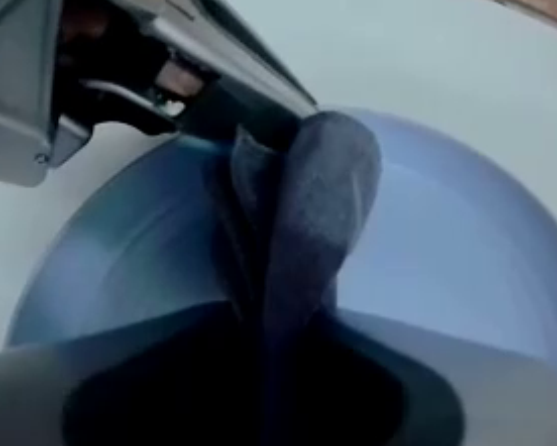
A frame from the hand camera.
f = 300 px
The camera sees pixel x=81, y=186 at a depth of 6.7 in.
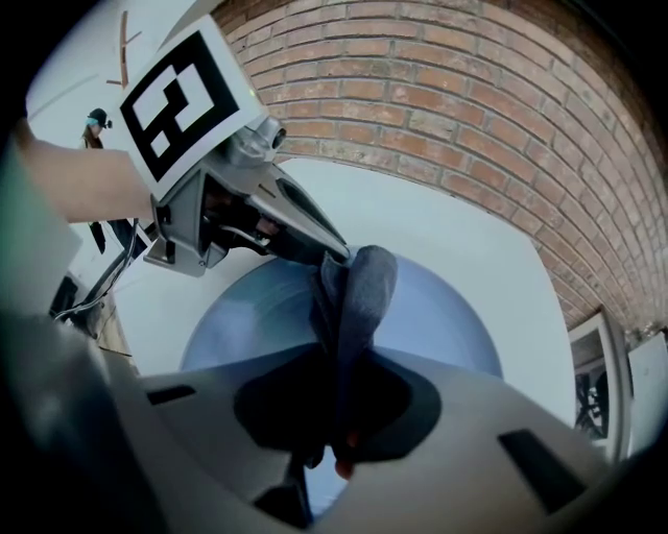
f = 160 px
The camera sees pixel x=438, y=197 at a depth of 13.7 in.
